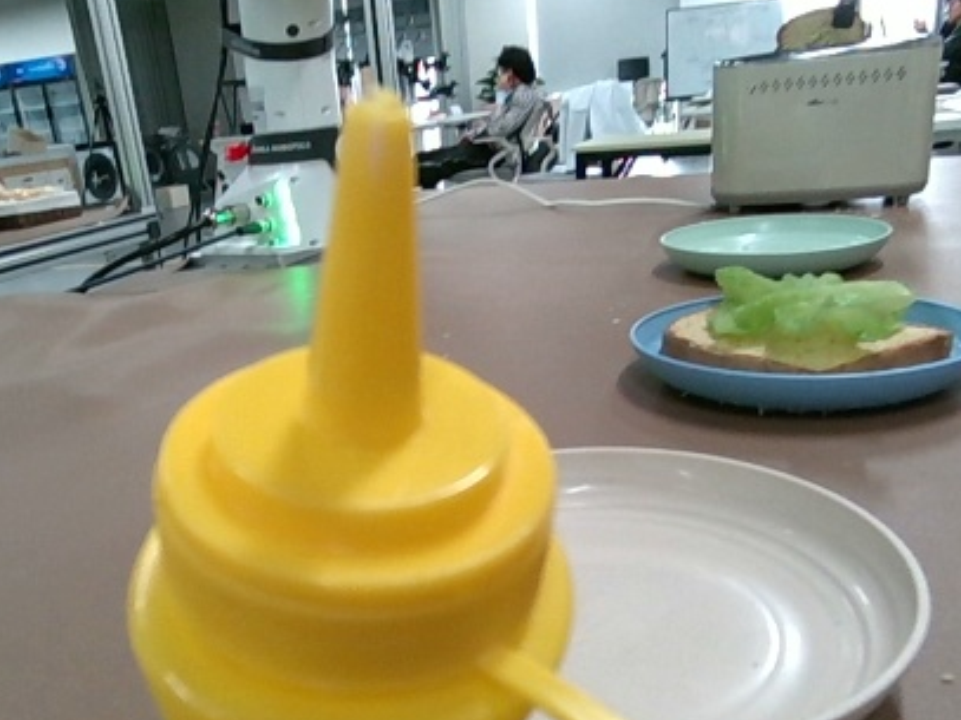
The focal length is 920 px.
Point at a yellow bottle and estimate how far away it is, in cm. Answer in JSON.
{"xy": [350, 546], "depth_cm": 7.6}
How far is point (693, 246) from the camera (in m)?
0.879
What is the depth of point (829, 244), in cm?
85.0
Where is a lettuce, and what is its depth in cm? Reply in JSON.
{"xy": [811, 322], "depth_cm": 49.2}
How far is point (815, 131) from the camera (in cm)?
110.7
